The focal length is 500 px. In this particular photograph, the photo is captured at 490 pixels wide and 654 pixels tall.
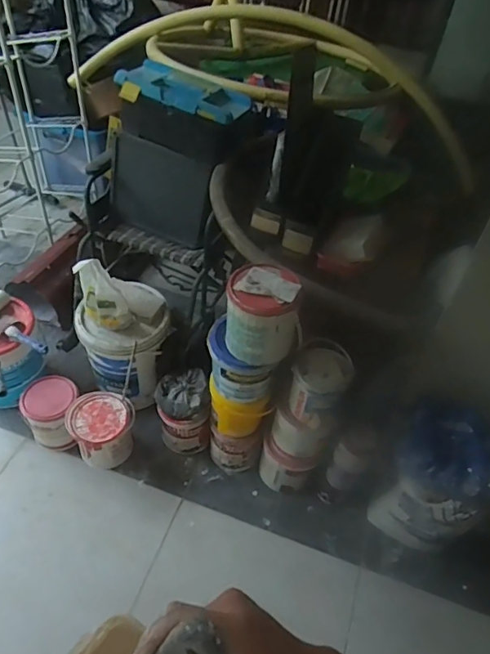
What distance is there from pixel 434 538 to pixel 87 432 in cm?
106.7

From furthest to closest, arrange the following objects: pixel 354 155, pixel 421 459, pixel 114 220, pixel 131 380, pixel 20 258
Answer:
1. pixel 20 258
2. pixel 114 220
3. pixel 131 380
4. pixel 354 155
5. pixel 421 459

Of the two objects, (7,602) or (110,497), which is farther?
(110,497)

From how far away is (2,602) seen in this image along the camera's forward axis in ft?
4.398

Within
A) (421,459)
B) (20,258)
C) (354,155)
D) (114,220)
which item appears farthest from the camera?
(20,258)

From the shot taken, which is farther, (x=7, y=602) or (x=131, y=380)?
(x=131, y=380)

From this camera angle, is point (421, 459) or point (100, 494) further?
point (100, 494)

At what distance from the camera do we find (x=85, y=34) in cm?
232.1

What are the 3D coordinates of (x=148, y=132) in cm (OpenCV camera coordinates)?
(-31.2, -62.6, 162.0)

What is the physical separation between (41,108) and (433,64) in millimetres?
1903

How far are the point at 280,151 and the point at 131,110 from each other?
56.2 centimetres

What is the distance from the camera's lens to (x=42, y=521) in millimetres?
1499

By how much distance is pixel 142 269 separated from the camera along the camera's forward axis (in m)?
2.396

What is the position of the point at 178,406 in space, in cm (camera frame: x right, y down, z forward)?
(-20.6, 24.7, 153.3)

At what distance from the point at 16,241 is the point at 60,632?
1809mm

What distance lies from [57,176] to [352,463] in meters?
2.115

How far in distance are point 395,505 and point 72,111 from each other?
2.119m

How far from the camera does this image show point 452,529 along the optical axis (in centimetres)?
137.5

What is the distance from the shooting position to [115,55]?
2168 millimetres

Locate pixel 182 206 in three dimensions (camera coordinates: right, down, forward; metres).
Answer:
(-0.219, -0.419, 1.750)

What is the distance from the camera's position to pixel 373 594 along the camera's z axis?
136.3cm

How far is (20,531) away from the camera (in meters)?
1.476

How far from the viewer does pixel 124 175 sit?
1.765 metres
